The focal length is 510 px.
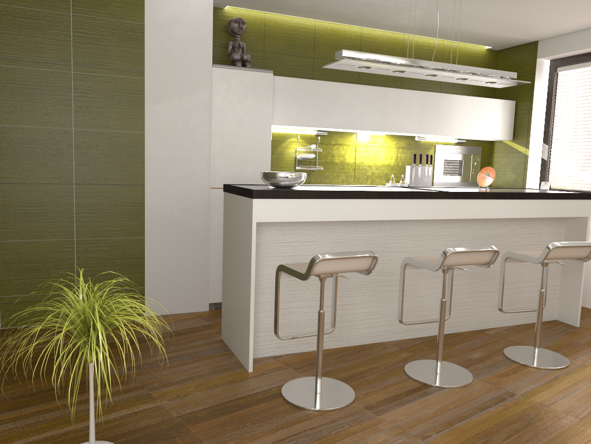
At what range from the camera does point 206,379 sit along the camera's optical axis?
3.06 metres

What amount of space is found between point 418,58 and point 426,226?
2484 millimetres

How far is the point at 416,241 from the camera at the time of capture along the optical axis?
3.82m

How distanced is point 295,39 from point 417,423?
3686mm

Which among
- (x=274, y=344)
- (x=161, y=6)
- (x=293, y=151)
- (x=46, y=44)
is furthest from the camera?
(x=293, y=151)

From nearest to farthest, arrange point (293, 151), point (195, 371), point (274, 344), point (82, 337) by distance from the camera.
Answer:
point (82, 337), point (195, 371), point (274, 344), point (293, 151)

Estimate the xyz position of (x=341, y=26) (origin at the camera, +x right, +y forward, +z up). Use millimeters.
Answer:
(465, 5124, 1956)

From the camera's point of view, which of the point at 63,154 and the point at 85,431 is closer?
the point at 85,431

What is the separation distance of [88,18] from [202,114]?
42.3 inches

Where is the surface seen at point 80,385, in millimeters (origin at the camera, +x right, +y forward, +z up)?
(-1230, 2927, -932)

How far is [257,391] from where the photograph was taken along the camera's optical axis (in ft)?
9.58

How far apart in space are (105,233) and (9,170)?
2.63 feet

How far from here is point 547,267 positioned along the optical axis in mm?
3731

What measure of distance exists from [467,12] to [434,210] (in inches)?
81.2

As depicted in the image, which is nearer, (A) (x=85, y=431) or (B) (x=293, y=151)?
(A) (x=85, y=431)

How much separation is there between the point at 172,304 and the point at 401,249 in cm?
196

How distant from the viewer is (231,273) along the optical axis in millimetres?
3500

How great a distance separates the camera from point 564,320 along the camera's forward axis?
4448 millimetres

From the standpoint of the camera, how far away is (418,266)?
3314 millimetres

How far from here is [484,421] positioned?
266cm

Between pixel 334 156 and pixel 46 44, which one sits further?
pixel 334 156

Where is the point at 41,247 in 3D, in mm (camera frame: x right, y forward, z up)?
(-1913, 3860, -189)

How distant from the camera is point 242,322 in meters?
3.29
